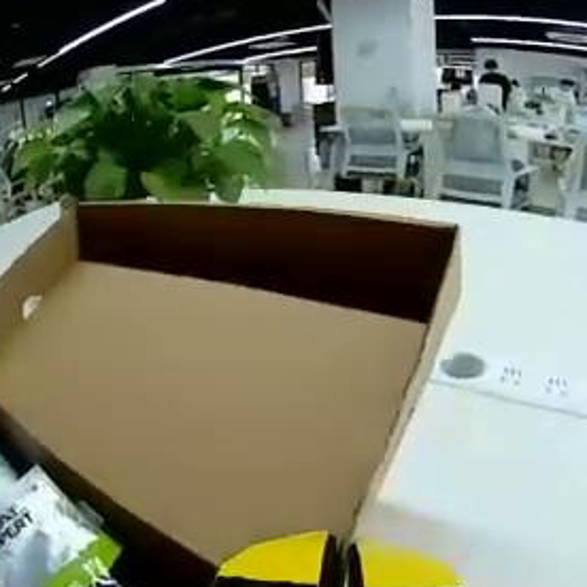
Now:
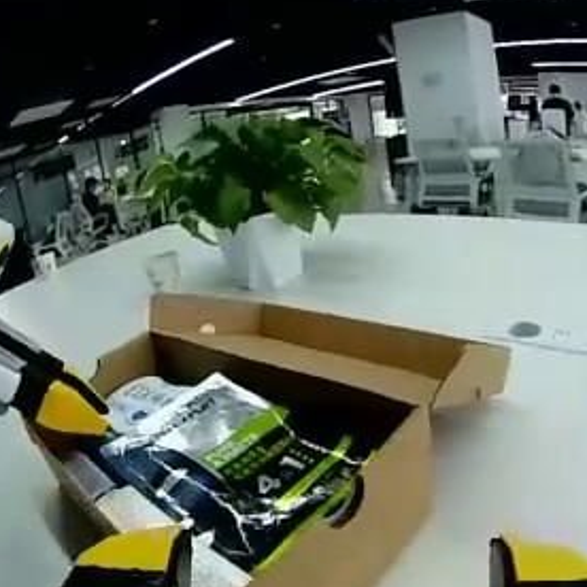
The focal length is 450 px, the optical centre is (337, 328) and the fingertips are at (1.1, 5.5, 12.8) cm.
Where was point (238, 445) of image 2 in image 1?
out of view
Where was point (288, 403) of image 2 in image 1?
[119, 529]
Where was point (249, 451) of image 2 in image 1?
out of view
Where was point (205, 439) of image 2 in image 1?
[19, 585]
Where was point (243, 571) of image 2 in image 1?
out of view
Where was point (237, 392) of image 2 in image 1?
[55, 509]
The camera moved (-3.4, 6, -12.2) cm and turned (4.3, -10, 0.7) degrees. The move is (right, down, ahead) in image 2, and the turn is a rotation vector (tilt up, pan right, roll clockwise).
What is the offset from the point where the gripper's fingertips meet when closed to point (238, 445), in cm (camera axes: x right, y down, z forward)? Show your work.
In image 1: out of view, so can't triangulate
Depth by eye ≈ 27.4 cm
Right of the camera ≈ -6.3 cm
Down from the camera ≈ 7.5 cm
From the fingertips = (right, down, depth) - fingertips = (-6.3, 7.5, 27.4) - (1.1, 5.5, 12.8) = (-7.4, 2.0, 14.6) cm
Between the fingers? no
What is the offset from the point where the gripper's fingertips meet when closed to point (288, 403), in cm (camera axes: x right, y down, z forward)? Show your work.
In image 1: (119, 529)
Lens distortion: too large to triangulate
Depth by eye ≈ 30.8 cm
Right of the camera = (x - centre x) * depth / focal length = (288 - 337) * 30.8 / 450 = -3.4 cm
Down from the camera = (y - centre y) * depth / focal length = (403 - 328) * 30.8 / 450 = 5.1 cm
From the fingertips = (right, down, depth) - fingertips = (-3.4, 5.1, 30.8) - (1.1, 5.5, 12.8) = (-4.5, -0.4, 18.0) cm
Between the fingers? no
